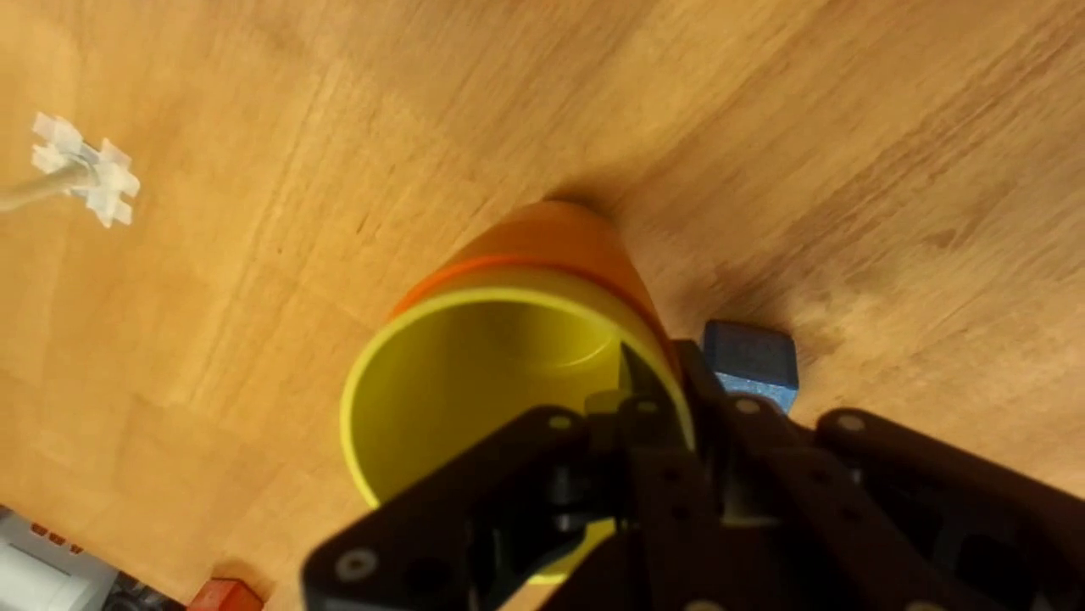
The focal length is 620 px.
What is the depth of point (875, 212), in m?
0.203
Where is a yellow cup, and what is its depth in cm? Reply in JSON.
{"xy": [475, 382], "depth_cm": 21.0}
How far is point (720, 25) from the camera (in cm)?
18.2
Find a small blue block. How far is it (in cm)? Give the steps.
Location: (750, 361)
Endpoints: (702, 342), (798, 378)
Apparent span = sqrt((798 - 702)^2 + (378 - 342)^2) = 103 px
True span: about 3.6 cm
Distance from the camera = focal length * true span / apparent span = 620 * 3.6 / 103 = 21.7 cm
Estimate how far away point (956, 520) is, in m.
0.102
